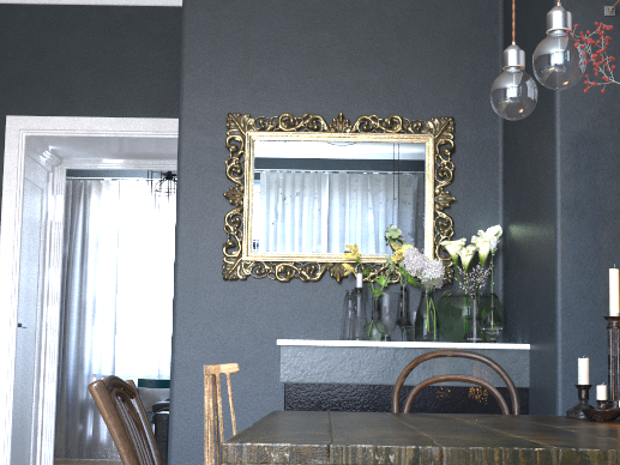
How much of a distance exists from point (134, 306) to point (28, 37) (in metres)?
4.73

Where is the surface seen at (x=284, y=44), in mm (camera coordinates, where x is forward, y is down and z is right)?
(4978, -871, -117)

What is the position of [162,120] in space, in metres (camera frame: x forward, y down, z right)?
(6.07, -0.63, -0.84)

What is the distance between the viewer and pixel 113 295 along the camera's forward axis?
10545mm

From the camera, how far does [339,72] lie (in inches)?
195

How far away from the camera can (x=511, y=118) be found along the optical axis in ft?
8.11

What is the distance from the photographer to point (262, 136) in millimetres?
4885

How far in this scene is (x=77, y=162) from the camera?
7009 millimetres

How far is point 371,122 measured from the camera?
16.0ft

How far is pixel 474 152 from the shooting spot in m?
4.89

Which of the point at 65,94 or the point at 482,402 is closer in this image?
the point at 482,402

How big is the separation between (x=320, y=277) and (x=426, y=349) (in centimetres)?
79

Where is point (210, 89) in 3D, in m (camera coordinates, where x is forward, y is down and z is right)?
(4.95, -0.66, -0.46)

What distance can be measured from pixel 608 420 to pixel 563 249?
1.14 m

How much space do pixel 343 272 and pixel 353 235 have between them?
0.59 ft

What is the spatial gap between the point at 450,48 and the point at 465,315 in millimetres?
1302

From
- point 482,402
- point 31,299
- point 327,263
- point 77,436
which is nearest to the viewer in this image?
point 482,402

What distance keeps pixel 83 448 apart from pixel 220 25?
6415 millimetres

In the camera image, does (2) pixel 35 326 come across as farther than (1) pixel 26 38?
Yes

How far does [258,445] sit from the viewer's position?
4.94 ft

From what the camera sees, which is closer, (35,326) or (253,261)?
(253,261)

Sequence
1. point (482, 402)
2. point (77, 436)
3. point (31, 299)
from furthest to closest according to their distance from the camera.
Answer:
point (77, 436), point (31, 299), point (482, 402)

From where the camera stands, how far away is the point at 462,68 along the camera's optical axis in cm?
495
